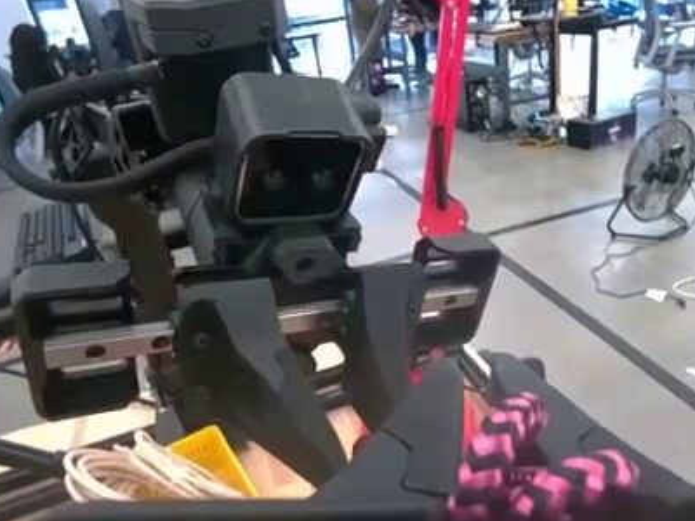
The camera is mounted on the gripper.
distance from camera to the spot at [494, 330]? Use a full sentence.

Relative to the camera, the spot at [494, 330] sits at a depth of 2.34m.

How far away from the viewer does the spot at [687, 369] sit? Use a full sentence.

As far as I can tell, the spot at [687, 369] is 1.90m from the camera.

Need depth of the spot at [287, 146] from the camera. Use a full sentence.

The range from the camera to the spot at [287, 146] is 0.20m.

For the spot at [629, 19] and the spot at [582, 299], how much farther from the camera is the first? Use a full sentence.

Along the optical axis, the spot at [629, 19] is offset behind the spot at [582, 299] by 2.11m.

